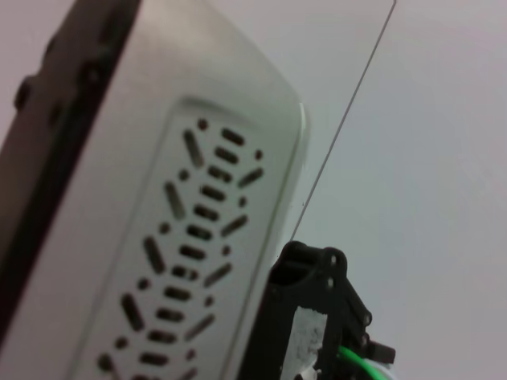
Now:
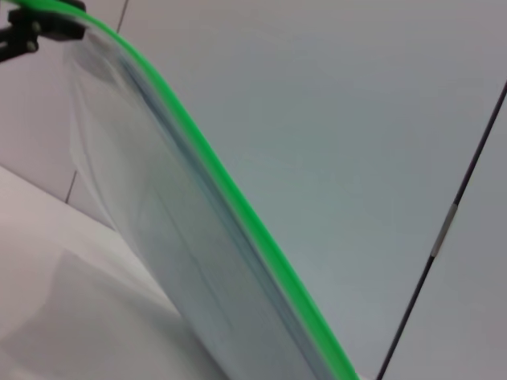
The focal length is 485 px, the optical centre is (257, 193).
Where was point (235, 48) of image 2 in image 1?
[428, 239]
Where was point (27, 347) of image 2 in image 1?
out of view
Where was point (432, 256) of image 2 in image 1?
out of view
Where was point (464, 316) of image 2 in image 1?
out of view
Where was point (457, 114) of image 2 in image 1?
out of view
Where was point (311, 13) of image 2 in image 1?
out of view
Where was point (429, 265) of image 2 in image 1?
out of view
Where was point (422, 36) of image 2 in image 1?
out of view
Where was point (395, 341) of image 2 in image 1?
out of view
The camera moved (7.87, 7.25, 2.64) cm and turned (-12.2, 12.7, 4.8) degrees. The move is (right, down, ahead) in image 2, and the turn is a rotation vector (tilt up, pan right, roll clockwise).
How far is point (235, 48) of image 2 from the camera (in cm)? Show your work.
Same point in image 1: (428, 239)
Lens distortion: small
Corrected for the turn = (428, 239) rotated by (12.2, -12.7, -4.8) degrees = (313, 126)
Disparity in x = 313 − 235 = 78 px
Pixels from centre = 313 − 257 = 56 px
Depth = (focal length × move right − pixels from centre × move ahead) / disparity = (485 × 7.87 − 56 × 2.64) / 78 = (3816.95 − 147.84) / 78 = 3669.11 / 78 = 47.0 cm
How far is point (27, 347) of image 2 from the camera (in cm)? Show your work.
Same point in image 1: out of view, so can't triangulate
Estimated depth ≈ 32.4 cm
